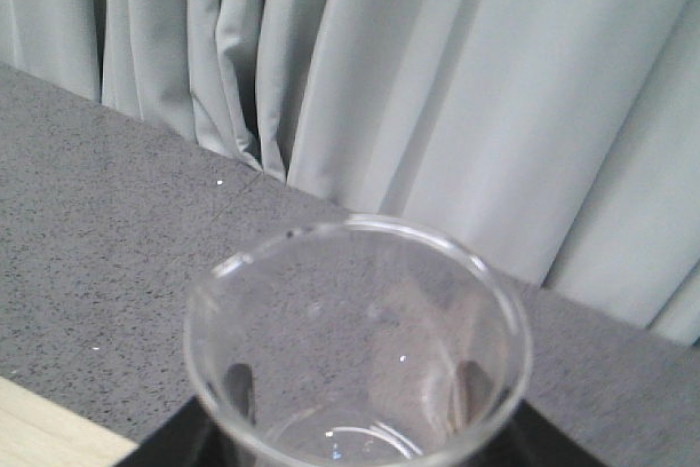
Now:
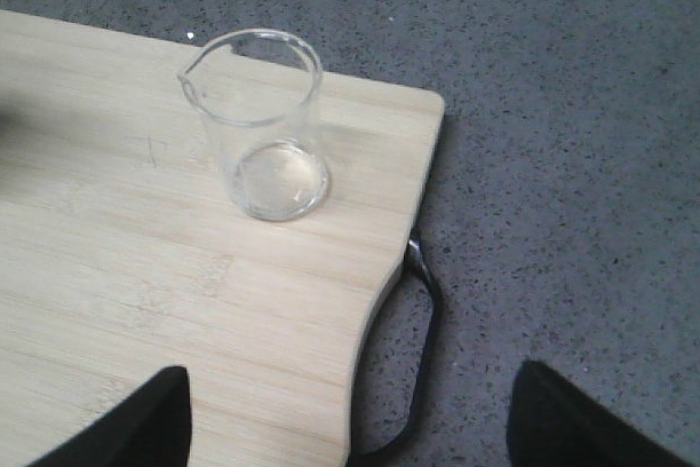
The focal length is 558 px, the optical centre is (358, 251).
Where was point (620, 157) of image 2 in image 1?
out of view
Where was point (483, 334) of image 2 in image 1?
out of view
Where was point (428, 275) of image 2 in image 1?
out of view
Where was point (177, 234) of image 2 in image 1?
out of view
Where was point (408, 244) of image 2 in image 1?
out of view
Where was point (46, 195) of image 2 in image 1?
out of view
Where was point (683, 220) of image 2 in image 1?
out of view
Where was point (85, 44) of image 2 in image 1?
[42, 426]
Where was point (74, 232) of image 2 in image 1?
out of view
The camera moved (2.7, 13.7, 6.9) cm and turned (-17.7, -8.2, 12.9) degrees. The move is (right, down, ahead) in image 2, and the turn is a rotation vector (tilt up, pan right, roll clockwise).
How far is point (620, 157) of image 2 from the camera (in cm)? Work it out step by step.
In image 1: out of view, so can't triangulate
Depth by eye ≈ 28.0 cm
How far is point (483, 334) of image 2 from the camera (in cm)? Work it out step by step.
In image 1: out of view, so can't triangulate
Depth by eye ≈ 22.8 cm
